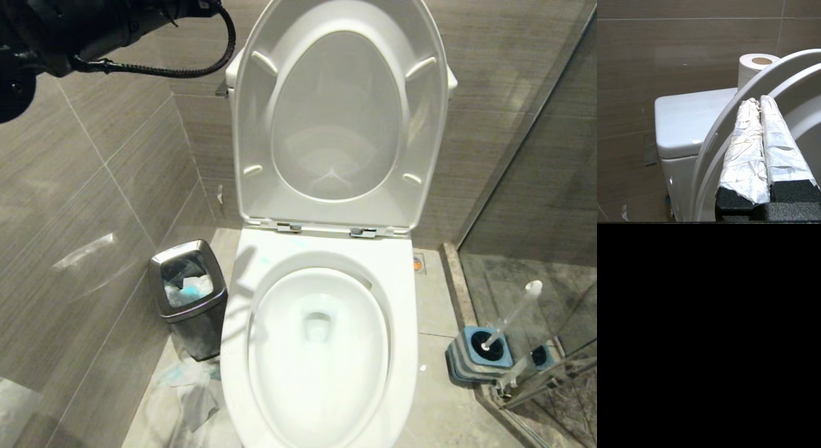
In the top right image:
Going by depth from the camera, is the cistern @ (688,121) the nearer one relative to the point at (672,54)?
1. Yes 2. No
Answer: 1. Yes
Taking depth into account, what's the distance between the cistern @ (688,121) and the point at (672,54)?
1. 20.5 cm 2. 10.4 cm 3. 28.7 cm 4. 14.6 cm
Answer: 1. 20.5 cm
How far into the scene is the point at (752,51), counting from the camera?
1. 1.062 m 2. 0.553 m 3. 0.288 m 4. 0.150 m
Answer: 2. 0.553 m
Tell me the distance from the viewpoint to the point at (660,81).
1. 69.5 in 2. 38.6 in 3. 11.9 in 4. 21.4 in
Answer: 4. 21.4 in
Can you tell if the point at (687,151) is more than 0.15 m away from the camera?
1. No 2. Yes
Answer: 2. Yes
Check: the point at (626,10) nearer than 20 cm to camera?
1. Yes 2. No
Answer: 2. No
